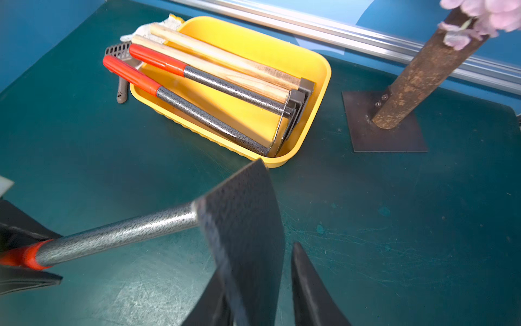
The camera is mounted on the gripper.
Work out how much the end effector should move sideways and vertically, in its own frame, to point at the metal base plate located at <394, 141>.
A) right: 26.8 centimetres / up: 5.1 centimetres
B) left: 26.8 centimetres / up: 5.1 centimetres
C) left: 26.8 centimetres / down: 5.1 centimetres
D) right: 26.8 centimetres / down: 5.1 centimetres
D
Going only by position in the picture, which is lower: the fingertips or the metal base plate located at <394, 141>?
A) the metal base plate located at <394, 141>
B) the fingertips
B
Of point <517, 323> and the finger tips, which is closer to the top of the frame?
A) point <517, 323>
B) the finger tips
B
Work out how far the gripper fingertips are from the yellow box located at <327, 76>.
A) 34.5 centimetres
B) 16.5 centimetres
A
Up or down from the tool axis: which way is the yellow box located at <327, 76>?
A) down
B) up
B
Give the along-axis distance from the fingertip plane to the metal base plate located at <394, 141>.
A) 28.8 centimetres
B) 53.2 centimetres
A
